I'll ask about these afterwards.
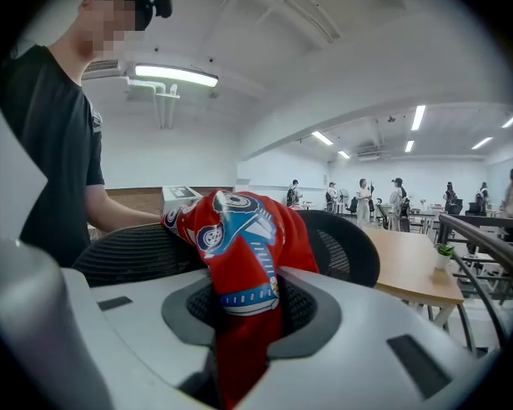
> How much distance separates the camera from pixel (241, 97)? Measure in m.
Maybe 2.30 meters.
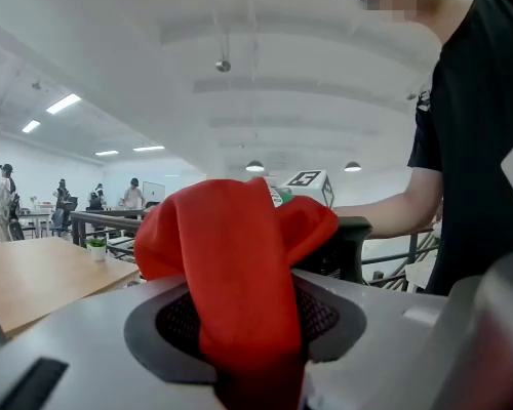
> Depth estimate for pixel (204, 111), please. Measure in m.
3.57 meters from the camera.
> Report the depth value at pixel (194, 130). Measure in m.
I'd say 3.65 meters.
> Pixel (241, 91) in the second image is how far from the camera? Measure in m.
The camera is 3.01 meters from pixel (241, 91) in the second image.
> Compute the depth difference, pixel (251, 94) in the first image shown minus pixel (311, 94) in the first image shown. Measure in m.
It's 0.67 meters farther away.
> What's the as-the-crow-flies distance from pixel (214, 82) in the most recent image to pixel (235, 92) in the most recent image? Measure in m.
It comes to 0.55 meters.
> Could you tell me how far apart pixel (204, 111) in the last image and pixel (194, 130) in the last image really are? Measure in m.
I get 0.61 meters.
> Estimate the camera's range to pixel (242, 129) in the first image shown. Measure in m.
It's about 2.93 meters away.
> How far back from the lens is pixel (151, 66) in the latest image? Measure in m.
Somewhere near 1.53 meters.
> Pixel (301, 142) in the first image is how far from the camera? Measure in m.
Its depth is about 4.26 meters.
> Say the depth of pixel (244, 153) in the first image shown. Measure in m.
Roughly 3.05 meters.
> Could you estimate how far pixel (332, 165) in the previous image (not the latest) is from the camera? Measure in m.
That's 5.72 meters.
